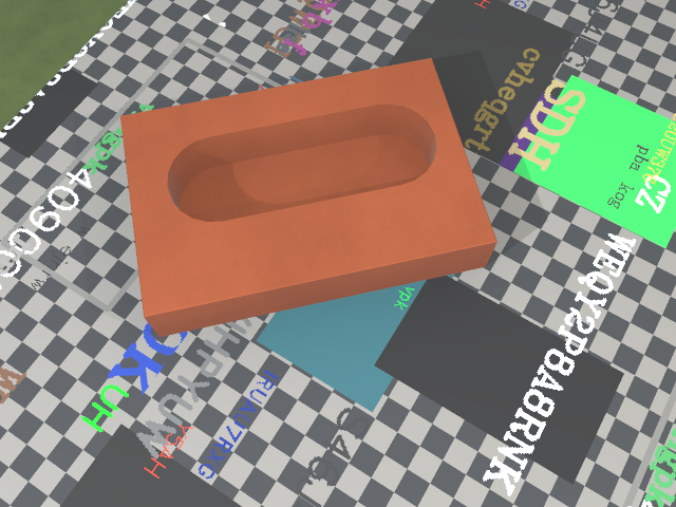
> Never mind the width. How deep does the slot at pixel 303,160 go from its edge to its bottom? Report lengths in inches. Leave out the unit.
1.0
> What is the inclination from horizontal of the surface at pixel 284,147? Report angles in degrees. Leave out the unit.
89
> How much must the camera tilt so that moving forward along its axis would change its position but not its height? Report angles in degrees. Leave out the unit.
66
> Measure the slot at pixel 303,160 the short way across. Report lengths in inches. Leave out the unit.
1.8
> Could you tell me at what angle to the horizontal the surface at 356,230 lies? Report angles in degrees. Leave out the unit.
0
